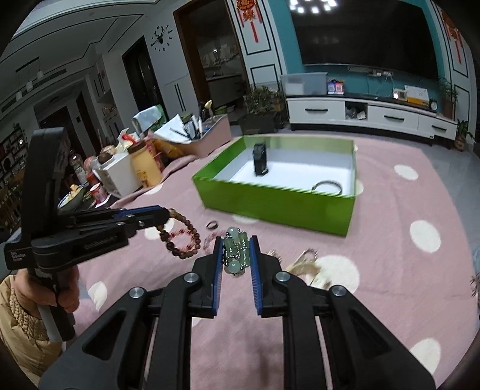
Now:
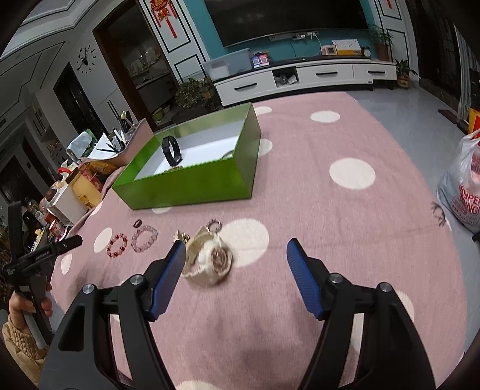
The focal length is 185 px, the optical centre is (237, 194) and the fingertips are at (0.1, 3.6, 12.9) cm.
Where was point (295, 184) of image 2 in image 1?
[383, 233]
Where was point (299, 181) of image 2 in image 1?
[386, 232]
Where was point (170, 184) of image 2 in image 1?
[262, 197]
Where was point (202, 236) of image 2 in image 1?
[302, 265]
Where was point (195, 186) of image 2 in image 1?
[291, 208]
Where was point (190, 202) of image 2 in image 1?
[280, 221]
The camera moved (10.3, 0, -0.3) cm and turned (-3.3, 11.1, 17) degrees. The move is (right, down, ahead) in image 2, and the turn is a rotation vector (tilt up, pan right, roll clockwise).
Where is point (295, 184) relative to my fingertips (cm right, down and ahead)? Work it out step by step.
Same point in image 1: (383, 233)
Lens distortion: too large to triangulate
Estimated depth ~ 25.9 cm
Right of the camera ~ 8.4 cm
Down from the camera ~ -1.6 cm
Offset = (right, down, depth) - fingertips = (8.4, -1.6, 25.9) - (0.1, 3.6, 12.9) = (8.3, -5.2, 13.0) cm
If I closed now, would that point be between the fingertips? no
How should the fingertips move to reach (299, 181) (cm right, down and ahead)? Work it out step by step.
Same point in image 1: (386, 232)
Lens distortion: too large to triangulate
Estimated depth ~ 25.9 cm
Right of the camera ~ 9.0 cm
Down from the camera ~ -1.9 cm
Offset = (right, down, depth) - fingertips = (9.0, -1.9, 25.9) - (0.1, 3.6, 12.9) = (8.9, -5.5, 13.0) cm
If I closed now, would that point be between the fingertips? no
